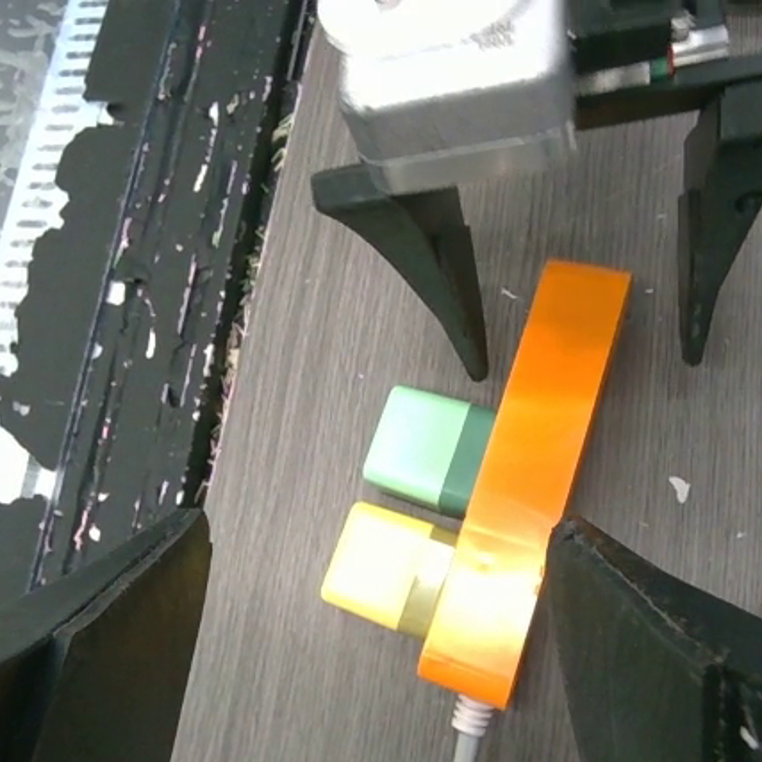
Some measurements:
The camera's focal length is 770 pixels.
Operator: Cropping slivers off the image's lower edge, which object is lost sooner, the green square plastic plug at (430, 441) or the yellow plug at (388, 570)?
Robot: the yellow plug
Operator: If I push the orange power strip from its right side, will it move away from the centre or toward the centre of the photo?
Robot: toward the centre
Operator: Want the orange power strip farther from the image centre? Push it from which side, left or right?
Robot: left
Operator: If the image were displayed upside down on a monitor, which of the green square plastic plug at (430, 441) or the yellow plug at (388, 570) would a viewer see further up the screen?
Robot: the yellow plug
